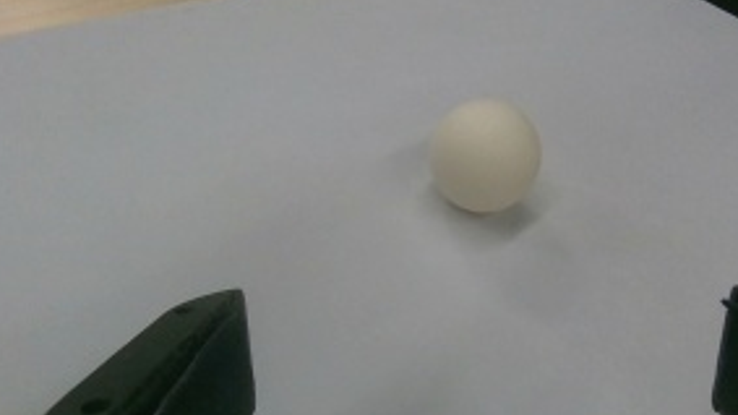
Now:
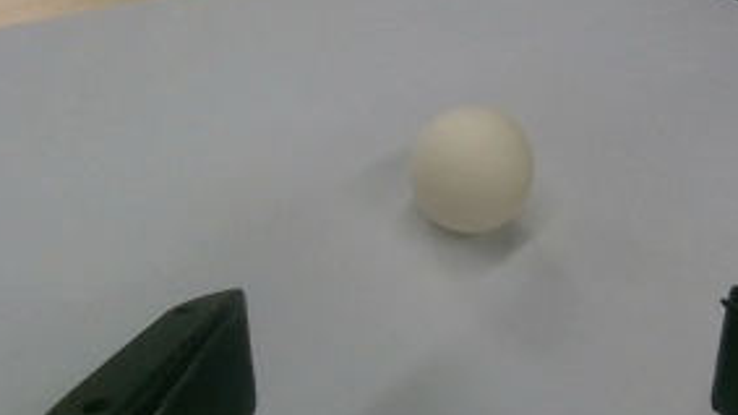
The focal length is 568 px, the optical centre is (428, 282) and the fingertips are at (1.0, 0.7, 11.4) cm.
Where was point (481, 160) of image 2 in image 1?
[495, 147]
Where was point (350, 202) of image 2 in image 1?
[373, 186]
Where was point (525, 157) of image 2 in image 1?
[534, 146]
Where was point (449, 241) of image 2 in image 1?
[464, 221]
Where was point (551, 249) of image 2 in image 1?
[557, 229]
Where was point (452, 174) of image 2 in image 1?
[469, 157]
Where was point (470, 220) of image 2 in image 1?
[485, 201]
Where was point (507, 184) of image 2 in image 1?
[517, 169]
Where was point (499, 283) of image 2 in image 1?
[510, 258]
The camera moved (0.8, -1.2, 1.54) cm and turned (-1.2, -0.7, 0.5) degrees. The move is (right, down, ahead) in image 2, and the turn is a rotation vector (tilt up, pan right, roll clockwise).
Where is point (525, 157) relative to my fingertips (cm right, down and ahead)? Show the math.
Match in image 1: (534, 146)
Lens distortion: small
Without the rotation = (534, 146) rotated by (1.2, 0.7, -0.5) degrees = (541, 132)
Shift in y = 132 - 157 = -25 px
Pixels from centre = 132 - 282 = -150 px
Depth = (focal length * move down - pixels from centre * move ahead) / shift = (568 * (-1.2) - (-150) * 1.54) / (-25) = (-681.6 - (-231)) / (-25) = -450.6 / (-25) = 18.0 cm
Right of the camera = (x - centre x) * depth / focal length = (525 - 428) * 18.0 / 568 = 3.1 cm
Down from the camera = (y - centre y) * depth / focal length = (157 - 282) * 18.0 / 568 = -4.0 cm
From the fingertips = (right, down, depth) - fingertips = (3.1, -4.0, 18.0) - (1.0, 0.7, 11.4) = (2.1, -4.7, 6.6) cm
If I closed now, would that point be between the fingertips? no
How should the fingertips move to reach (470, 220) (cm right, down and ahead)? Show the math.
Match in image 1: (485, 201)
Lens distortion: small
Without the rotation = (485, 201) rotated by (1.2, 0.7, -0.5) degrees = (491, 188)
Shift in y = 188 - 220 = -32 px
Pixels from centre = 188 - 282 = -94 px
Depth = (focal length * move down - pixels from centre * move ahead) / shift = (568 * (-1.2) - (-94) * 1.54) / (-32) = (-681.6 - (-144.76)) / (-32) = -536.84 / (-32) = 16.8 cm
Right of the camera = (x - centre x) * depth / focal length = (470 - 428) * 16.8 / 568 = 1.2 cm
Down from the camera = (y - centre y) * depth / focal length = (220 - 282) * 16.8 / 568 = -1.8 cm
From the fingertips = (right, down, depth) - fingertips = (1.2, -1.8, 16.8) - (1.0, 0.7, 11.4) = (0.2, -2.5, 5.4) cm
If I closed now, would that point be between the fingertips? no
